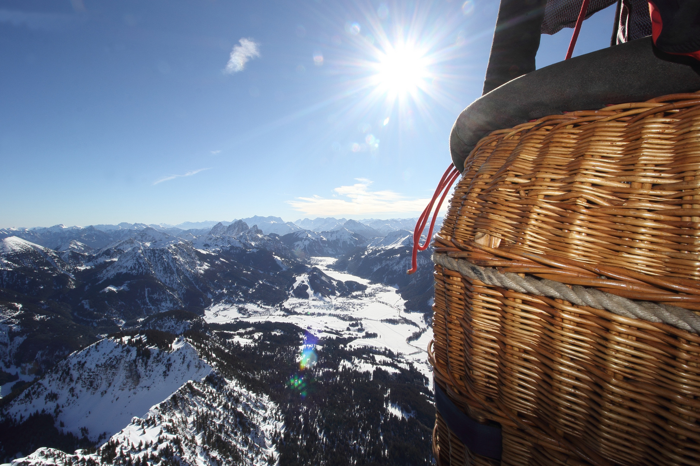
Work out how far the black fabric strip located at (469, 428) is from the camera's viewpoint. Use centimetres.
73.3

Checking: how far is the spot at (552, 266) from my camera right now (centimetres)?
71.7

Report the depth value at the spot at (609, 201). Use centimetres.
71.6

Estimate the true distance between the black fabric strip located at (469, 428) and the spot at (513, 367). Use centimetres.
17.5

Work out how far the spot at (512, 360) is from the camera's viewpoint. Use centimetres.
72.5

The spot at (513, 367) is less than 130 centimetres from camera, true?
yes

